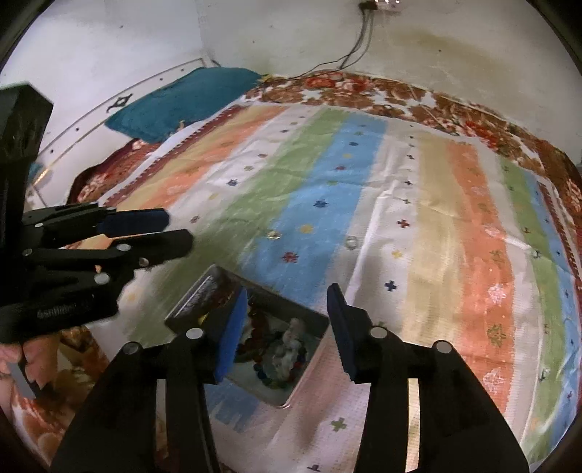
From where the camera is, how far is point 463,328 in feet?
0.676

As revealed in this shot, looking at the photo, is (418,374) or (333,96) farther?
(333,96)

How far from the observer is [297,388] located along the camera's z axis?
14.6 cm

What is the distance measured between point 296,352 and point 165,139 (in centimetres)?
74.2

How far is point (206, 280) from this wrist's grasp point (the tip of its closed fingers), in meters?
0.136

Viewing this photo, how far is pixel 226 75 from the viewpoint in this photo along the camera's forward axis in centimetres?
77.7

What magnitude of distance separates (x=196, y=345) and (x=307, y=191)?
1.185 ft

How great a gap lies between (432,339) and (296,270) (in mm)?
199

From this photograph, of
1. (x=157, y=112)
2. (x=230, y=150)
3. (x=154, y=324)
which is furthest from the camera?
(x=157, y=112)

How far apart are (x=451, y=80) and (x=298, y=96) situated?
2.148ft

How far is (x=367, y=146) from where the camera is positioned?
483mm

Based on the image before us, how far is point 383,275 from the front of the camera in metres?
0.270

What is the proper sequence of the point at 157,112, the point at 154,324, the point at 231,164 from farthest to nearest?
the point at 157,112 > the point at 231,164 > the point at 154,324

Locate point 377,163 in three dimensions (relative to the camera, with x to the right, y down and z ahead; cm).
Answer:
(18.3, -15.7, 43.2)

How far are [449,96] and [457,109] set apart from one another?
98mm

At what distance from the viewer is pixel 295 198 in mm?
389

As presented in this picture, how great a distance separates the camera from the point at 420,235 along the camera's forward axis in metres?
0.302

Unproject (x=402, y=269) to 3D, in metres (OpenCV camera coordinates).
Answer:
(0.151, 0.043, 0.274)

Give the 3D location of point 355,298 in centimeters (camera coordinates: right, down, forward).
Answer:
(7.8, 7.3, 25.8)

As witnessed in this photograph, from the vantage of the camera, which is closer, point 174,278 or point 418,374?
point 418,374

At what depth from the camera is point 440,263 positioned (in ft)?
0.888

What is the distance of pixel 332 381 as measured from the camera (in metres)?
0.191

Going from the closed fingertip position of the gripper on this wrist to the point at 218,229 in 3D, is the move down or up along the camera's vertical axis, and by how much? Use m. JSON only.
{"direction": "up", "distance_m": 0.051}

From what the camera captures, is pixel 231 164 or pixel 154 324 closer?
pixel 154 324

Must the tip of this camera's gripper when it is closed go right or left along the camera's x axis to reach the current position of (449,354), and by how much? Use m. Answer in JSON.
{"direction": "right", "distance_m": 0.062}

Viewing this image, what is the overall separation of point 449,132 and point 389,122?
219 millimetres

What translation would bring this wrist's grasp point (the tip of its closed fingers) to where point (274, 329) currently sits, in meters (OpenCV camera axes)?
(-0.020, 0.068, 0.113)
